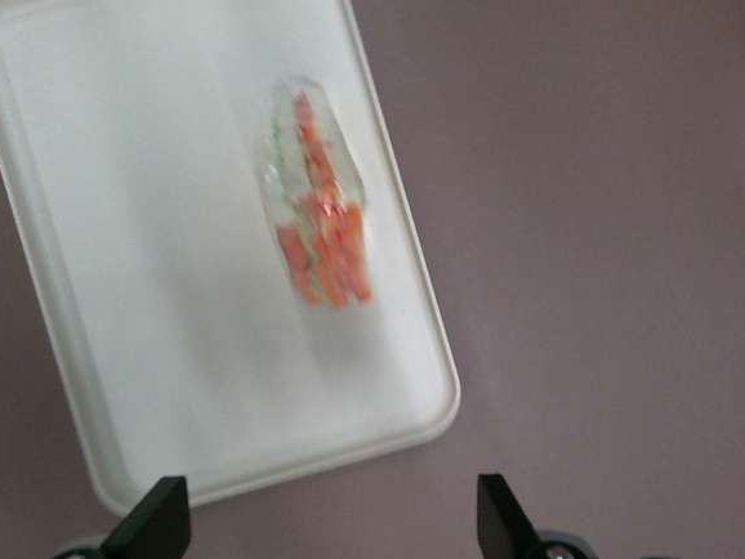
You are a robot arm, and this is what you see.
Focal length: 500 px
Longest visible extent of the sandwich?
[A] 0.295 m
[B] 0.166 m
[B]
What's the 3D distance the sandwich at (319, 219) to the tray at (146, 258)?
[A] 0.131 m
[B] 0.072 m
[A]
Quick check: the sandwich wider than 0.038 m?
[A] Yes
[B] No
[A]
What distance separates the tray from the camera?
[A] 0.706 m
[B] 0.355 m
[B]
